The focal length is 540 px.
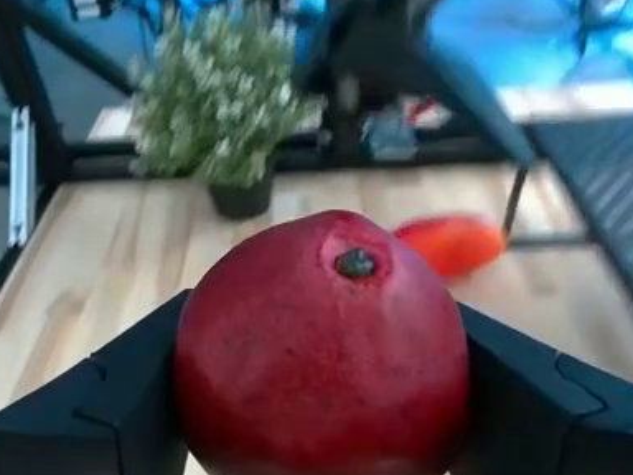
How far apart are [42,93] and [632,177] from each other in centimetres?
57.3

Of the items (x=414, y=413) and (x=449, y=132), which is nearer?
(x=414, y=413)

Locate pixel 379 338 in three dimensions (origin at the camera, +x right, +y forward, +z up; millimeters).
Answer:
(8, 68, -13)

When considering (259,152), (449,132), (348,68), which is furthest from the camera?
(449,132)

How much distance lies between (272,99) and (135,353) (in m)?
0.422

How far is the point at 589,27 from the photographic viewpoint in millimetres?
2899

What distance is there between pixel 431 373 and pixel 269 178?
51.7 cm

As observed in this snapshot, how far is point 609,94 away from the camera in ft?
2.510

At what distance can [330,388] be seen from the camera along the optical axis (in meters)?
0.066

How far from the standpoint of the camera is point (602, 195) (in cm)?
39.1

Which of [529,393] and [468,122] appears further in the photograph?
[468,122]

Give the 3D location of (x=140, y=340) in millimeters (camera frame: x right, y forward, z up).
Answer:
(-26, 78, -15)

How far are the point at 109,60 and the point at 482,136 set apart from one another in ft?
1.597

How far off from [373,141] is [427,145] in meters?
0.065

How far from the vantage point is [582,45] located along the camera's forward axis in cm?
282.0

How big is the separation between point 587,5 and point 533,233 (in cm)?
283.8

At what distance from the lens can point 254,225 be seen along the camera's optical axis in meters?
0.584

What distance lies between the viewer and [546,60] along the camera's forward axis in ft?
8.884

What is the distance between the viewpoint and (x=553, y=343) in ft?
1.519

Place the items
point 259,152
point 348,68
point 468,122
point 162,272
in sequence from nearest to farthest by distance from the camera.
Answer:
point 468,122 < point 348,68 < point 259,152 < point 162,272

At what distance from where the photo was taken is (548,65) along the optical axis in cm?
266.1

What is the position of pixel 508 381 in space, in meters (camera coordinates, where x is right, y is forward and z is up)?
(0.025, 0.074, -0.019)
